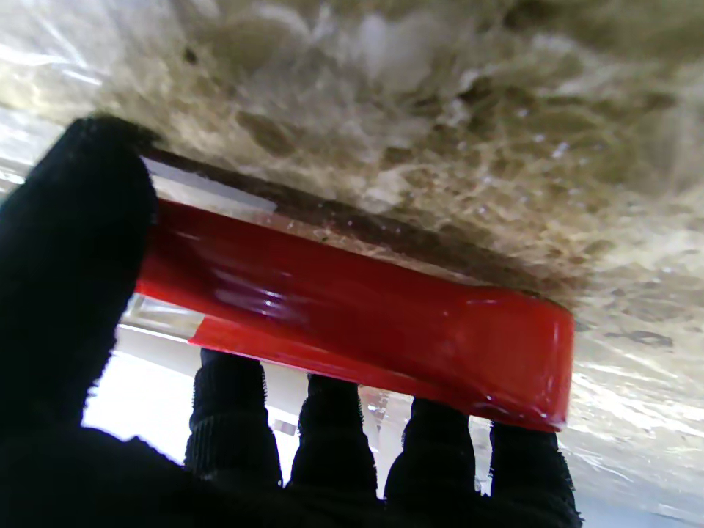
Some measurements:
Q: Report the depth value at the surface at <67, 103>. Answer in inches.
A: Depth: 3.2 in.
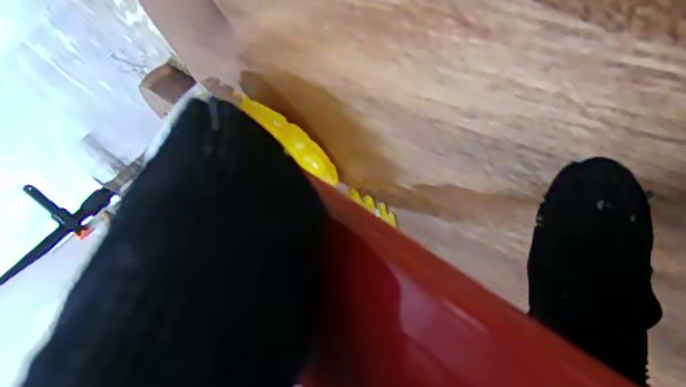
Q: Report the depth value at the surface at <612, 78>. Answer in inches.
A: Depth: 4.5 in.
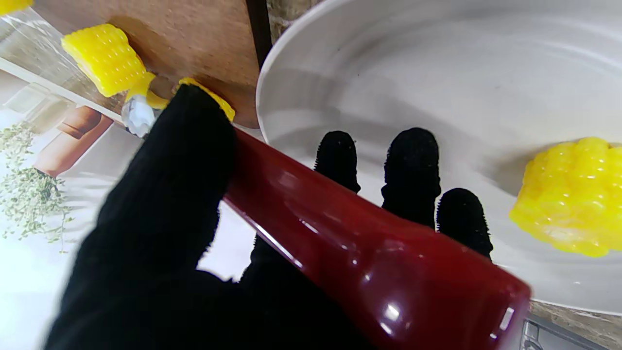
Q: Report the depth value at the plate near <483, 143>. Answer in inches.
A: Depth: 5.5 in.
